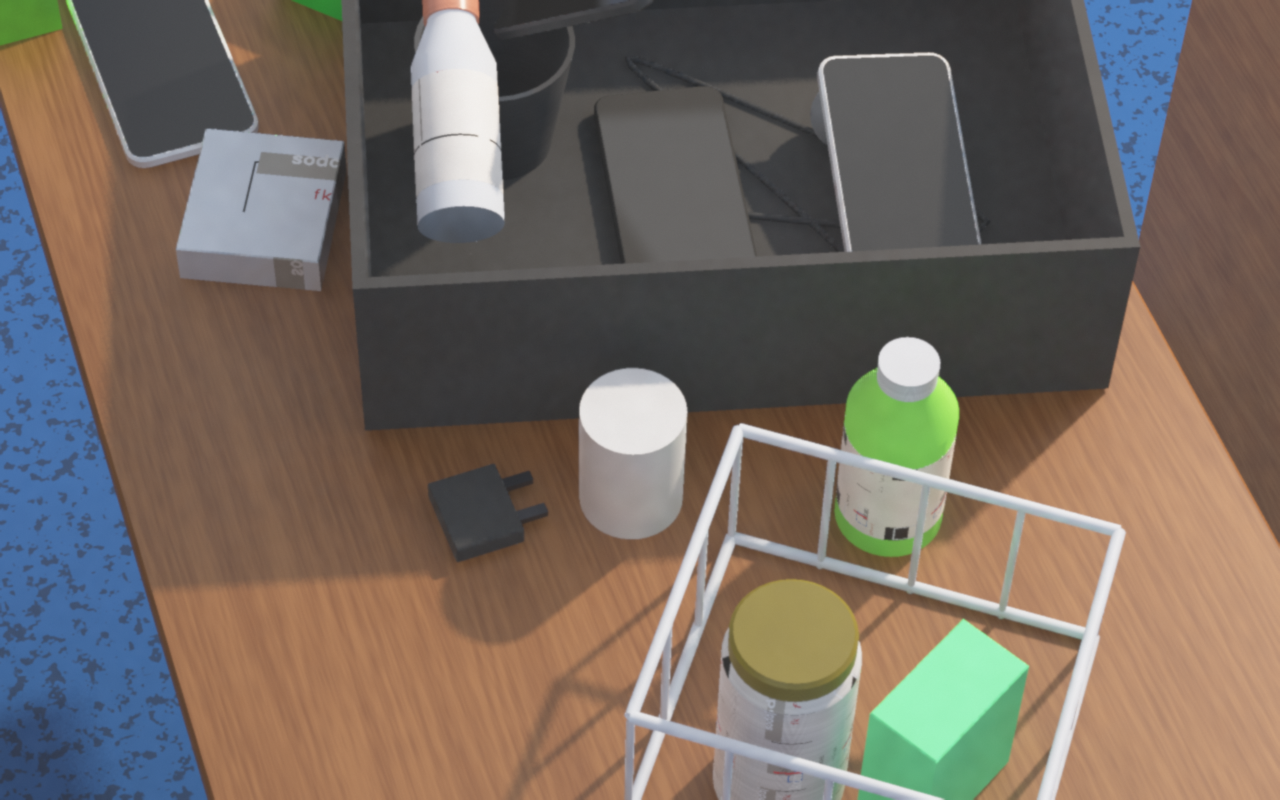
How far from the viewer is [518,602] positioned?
164.1 cm

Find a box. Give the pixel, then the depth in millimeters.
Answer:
(262, 210), 1760 millimeters

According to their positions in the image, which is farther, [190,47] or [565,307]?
[190,47]

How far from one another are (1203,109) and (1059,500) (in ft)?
2.673

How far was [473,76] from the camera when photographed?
66.50 inches

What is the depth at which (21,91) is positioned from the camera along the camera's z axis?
6.051 feet

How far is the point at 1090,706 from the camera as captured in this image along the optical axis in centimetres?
160.9

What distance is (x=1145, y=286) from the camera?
8.627 ft

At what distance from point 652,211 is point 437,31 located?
0.537 feet

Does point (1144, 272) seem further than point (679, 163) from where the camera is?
Yes

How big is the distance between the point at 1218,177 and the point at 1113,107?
1.383 feet

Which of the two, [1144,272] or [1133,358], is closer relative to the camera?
[1133,358]

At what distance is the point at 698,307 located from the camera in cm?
164.0

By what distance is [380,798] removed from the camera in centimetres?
157.1

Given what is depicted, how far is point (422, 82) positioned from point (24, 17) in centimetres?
29.6

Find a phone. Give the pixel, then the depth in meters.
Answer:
(896, 152), 1.769 meters

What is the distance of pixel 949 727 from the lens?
1.495 meters

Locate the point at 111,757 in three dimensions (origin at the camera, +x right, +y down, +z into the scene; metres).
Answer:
(-0.400, 0.271, 2.427)

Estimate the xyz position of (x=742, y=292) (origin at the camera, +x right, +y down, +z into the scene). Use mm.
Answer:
(52, -55, 1634)
